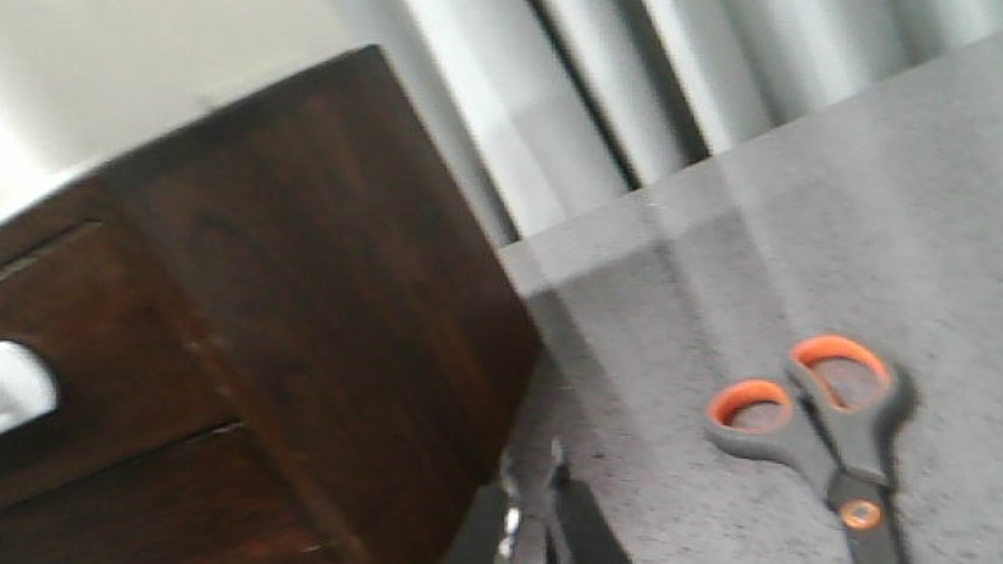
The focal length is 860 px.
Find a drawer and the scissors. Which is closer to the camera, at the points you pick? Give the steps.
Drawer: at (72, 301), depth ≈ 29.0 cm
Scissors: at (807, 424), depth ≈ 32.6 cm
Depths: 29.0 < 32.6
Answer: drawer
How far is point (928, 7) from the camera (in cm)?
68.5
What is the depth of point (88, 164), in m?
0.286
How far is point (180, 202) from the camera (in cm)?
29.7
